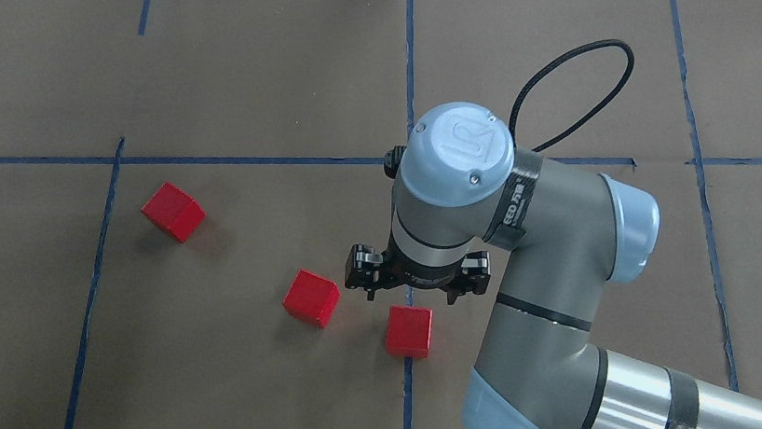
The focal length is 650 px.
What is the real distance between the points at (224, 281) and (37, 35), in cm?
49.6
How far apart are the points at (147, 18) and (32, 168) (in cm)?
27.6
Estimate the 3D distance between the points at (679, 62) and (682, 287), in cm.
34.6
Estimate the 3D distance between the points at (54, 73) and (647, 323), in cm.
89.5
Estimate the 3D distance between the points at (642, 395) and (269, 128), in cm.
64.4
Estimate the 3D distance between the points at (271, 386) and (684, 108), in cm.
68.1
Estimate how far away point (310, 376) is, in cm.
79.3
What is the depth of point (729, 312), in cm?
82.4
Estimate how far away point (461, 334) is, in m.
0.814
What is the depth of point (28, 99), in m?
0.931
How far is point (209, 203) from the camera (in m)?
0.872
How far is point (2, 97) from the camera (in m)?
0.928
